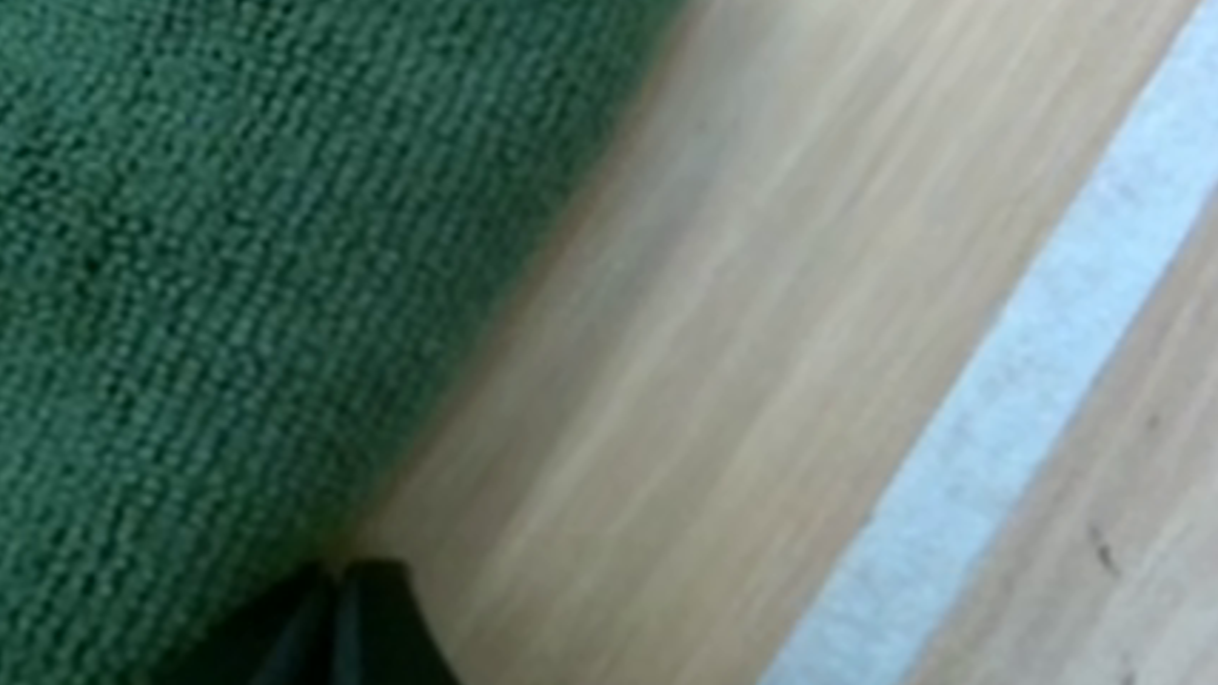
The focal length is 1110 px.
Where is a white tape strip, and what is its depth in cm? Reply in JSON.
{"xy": [894, 586], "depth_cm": 11.9}
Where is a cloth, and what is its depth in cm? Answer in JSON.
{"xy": [101, 29], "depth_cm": 10.5}
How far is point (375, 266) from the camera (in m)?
0.102
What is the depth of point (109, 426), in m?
0.100
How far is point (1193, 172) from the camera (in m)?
0.122
